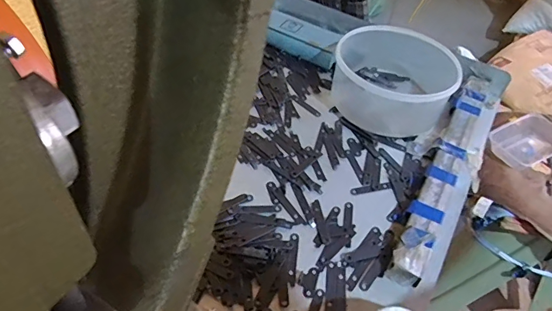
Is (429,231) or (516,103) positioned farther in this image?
(516,103)

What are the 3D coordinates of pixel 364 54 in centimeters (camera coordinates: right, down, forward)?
(13.4, -15.2, 64.6)

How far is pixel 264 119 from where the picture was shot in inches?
20.62

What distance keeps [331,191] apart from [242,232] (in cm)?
10.8

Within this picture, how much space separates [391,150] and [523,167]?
0.538 metres

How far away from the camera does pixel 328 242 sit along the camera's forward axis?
412 mm

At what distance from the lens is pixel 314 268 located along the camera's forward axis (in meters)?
0.395

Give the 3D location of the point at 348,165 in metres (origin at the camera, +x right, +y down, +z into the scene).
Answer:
(0.082, 0.011, 0.485)

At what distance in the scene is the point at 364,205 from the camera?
0.447 meters

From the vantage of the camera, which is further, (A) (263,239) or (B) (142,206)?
(A) (263,239)

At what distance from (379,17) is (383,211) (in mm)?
1776

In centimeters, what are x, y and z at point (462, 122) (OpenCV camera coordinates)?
(22.6, -4.0, 51.9)

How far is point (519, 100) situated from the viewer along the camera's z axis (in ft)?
5.607

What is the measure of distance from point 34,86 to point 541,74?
200.9cm

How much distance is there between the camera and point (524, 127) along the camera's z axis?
3.204 ft

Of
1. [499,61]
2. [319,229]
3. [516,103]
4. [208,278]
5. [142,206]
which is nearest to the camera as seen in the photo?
[142,206]

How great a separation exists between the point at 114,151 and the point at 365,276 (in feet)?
1.032

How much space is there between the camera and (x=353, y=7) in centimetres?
180.6

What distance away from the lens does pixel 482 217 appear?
89.0 centimetres

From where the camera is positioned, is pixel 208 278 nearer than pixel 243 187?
Yes

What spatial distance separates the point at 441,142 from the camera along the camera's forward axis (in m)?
0.493

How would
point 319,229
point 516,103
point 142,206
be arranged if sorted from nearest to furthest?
point 142,206 < point 319,229 < point 516,103

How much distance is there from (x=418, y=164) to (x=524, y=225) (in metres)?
0.505
